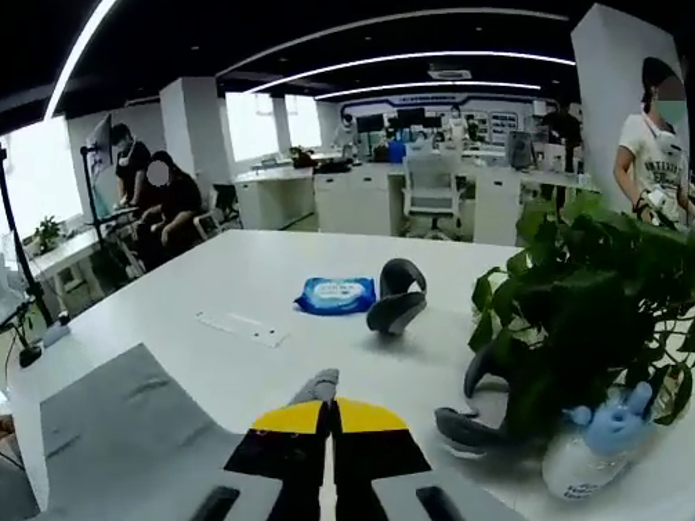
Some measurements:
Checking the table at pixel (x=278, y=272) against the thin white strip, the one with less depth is the thin white strip.
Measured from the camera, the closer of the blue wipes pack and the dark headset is the dark headset.
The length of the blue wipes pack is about 0.167 m.
